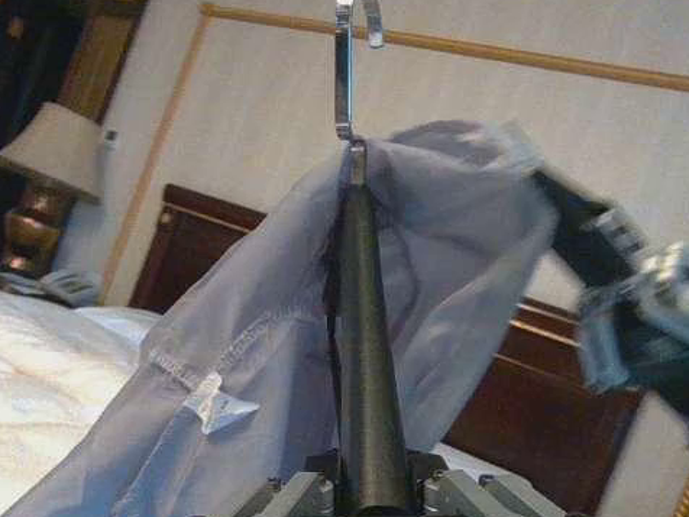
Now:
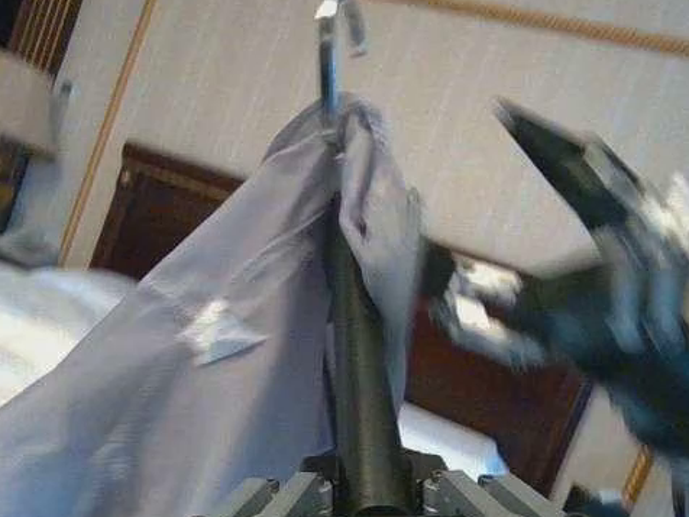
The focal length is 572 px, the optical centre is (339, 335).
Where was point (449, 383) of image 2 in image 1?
[482, 420]
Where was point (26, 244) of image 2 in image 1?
[70, 282]
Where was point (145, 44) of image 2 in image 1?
[185, 94]
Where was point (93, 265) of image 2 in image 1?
[132, 302]
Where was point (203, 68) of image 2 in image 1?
[240, 116]
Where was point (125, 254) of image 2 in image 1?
[163, 290]
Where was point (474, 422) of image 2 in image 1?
[507, 461]
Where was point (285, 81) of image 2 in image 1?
[319, 127]
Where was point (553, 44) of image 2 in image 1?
[581, 86]
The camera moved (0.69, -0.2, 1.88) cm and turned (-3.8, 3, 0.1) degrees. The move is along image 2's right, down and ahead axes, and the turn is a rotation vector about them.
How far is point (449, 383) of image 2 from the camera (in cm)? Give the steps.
In image 1: (482, 420)
Lens distortion: small
Without the rotation = (482, 420) rotated by (3.8, -3, -0.1) degrees = (450, 381)
Shift in y = 381 − 383 = -2 px, too small to triangulate
Depth ≈ 180.7 cm
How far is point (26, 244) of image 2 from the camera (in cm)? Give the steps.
In image 1: (70, 282)
Lens distortion: small
Without the rotation = (70, 282) rotated by (3.8, -3, -0.1) degrees = (30, 242)
Shift in x = 30 − 26 = 4 px, too small to triangulate
Depth ≈ 220.6 cm
